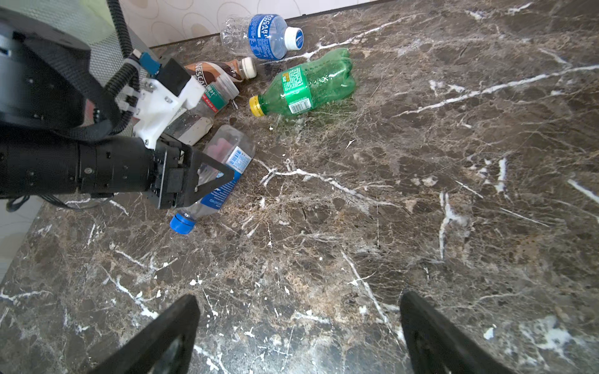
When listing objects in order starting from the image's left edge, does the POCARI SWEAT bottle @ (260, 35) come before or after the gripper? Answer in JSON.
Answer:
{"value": "before"}
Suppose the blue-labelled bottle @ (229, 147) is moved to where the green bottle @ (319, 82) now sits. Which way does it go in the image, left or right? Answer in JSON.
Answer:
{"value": "right"}
